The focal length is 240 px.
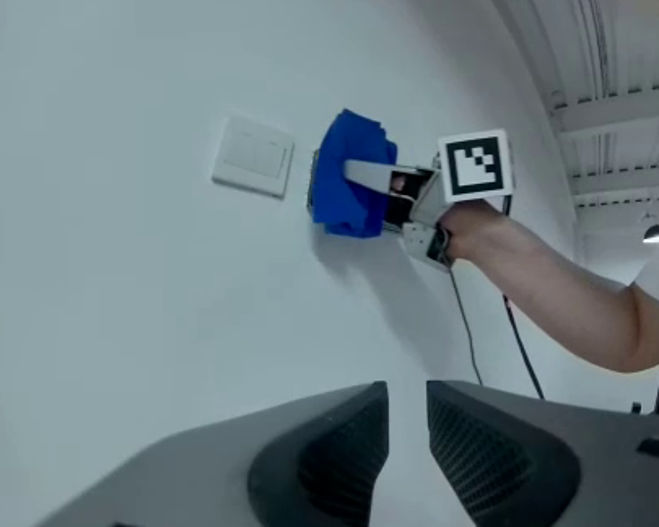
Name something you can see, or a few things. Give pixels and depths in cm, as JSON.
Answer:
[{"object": "cloth", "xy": [337, 207], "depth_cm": 30.3}]

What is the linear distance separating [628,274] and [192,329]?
5.28m

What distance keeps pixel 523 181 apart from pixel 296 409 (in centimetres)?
135.0

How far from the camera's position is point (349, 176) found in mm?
302

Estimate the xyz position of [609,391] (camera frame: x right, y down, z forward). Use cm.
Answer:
(406.1, 207.0, 192.2)

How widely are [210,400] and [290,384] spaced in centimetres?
10.0

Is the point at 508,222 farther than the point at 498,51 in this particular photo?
No

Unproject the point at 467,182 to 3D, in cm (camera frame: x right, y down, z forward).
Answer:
(12.8, -7.8, 20.0)

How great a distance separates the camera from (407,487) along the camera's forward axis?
0.40 meters

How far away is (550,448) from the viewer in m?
0.04

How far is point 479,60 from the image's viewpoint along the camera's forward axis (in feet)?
2.42

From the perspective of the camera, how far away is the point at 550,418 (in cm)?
4.8

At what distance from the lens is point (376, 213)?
1.022ft

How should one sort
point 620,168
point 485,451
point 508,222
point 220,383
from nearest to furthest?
1. point 485,451
2. point 508,222
3. point 220,383
4. point 620,168

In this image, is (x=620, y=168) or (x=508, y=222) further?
(x=620, y=168)

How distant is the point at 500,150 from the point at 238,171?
0.29 m

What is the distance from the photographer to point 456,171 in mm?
203

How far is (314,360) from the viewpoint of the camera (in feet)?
1.10
